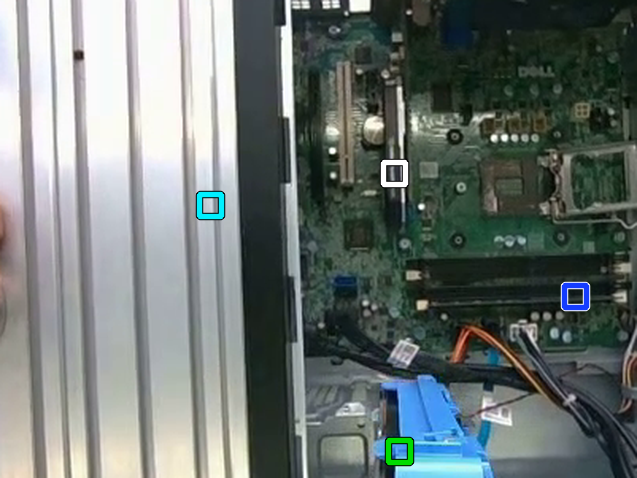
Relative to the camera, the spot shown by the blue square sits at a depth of 43.1 cm.
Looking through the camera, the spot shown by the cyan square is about 48.6 cm away.
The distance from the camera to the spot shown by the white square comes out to 38.6 cm.
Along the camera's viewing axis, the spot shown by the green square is 13.0 cm out.
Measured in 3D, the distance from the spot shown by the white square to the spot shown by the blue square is 16.4 cm.
